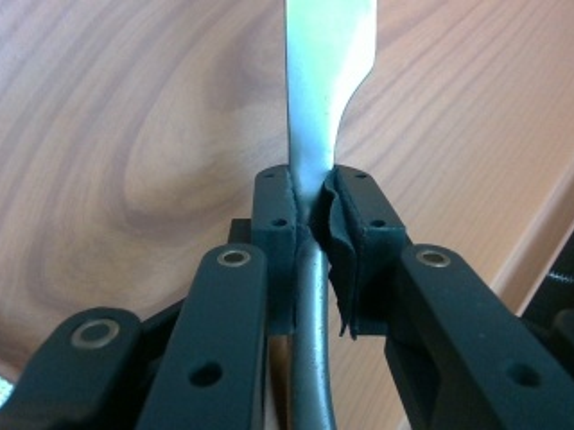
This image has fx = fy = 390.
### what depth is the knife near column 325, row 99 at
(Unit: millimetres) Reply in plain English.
The knife near column 325, row 99 appears at a camera distance of 94 millimetres.

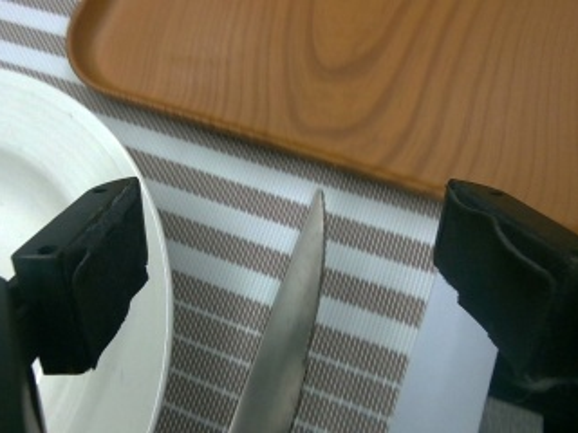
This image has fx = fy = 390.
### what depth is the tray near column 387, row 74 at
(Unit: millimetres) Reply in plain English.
The tray near column 387, row 74 appears at a camera distance of 181 millimetres.

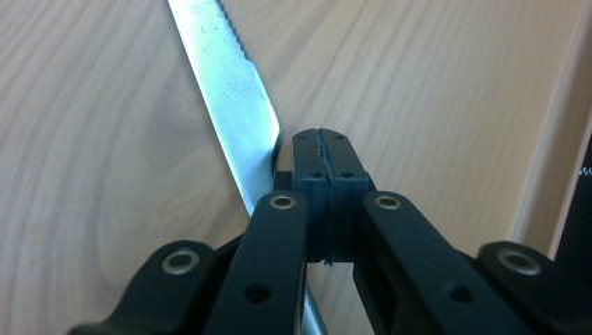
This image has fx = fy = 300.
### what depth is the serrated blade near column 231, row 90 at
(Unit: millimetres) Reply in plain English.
The serrated blade near column 231, row 90 appears at a camera distance of 107 millimetres.

